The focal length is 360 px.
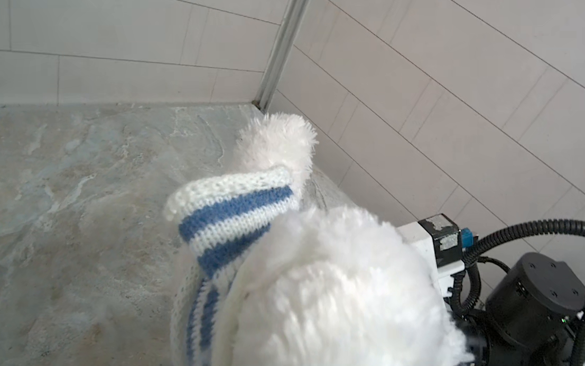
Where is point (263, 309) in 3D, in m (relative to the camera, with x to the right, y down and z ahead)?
(-0.005, 0.025, 0.075)

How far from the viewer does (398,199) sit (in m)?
0.82

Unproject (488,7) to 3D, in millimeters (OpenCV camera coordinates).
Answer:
(370, -309, 625)

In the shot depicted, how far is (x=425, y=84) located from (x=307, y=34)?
0.34m

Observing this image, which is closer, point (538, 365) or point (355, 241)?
point (355, 241)

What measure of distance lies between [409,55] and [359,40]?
0.13m

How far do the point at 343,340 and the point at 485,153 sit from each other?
0.72 metres

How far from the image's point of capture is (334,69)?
872mm

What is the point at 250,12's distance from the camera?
0.84 m

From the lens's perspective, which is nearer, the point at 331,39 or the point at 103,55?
the point at 103,55

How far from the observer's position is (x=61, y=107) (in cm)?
67.8

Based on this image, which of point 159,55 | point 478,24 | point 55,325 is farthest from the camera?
point 159,55

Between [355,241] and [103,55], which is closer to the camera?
[355,241]

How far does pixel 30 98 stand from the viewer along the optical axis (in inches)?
26.37

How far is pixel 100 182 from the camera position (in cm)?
58.4

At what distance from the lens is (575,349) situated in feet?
0.90

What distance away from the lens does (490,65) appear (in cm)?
63.9

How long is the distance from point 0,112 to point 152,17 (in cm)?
27.7

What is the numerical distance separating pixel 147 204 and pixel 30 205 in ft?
0.43

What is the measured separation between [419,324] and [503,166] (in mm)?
707

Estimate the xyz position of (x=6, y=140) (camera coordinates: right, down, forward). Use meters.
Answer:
(-0.398, -0.056, 0.582)

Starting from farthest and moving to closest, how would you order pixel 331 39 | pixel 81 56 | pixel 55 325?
pixel 331 39 > pixel 81 56 > pixel 55 325

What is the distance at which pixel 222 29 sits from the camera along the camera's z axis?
2.703 ft
